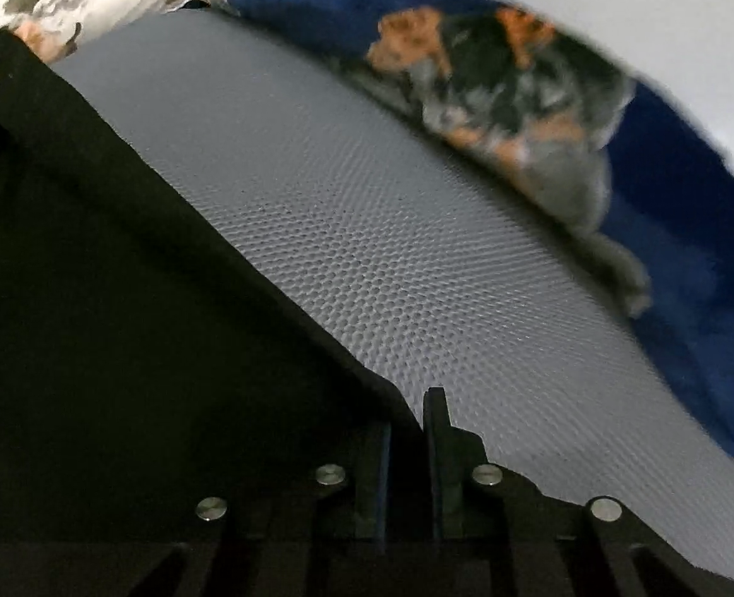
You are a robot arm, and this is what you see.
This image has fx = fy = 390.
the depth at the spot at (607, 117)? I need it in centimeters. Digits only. 20.5
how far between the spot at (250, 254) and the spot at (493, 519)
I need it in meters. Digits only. 0.191
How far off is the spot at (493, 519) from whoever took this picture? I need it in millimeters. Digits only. 69
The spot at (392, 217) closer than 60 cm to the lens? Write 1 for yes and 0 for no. 1
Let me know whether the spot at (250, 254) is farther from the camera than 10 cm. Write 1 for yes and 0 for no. 1
